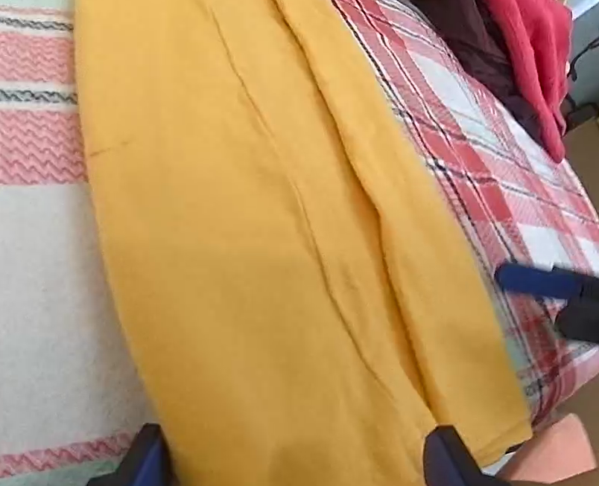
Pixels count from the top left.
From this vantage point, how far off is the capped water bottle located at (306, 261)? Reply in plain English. I can't tell, because I don't see any capped water bottle.
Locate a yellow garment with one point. (257, 208)
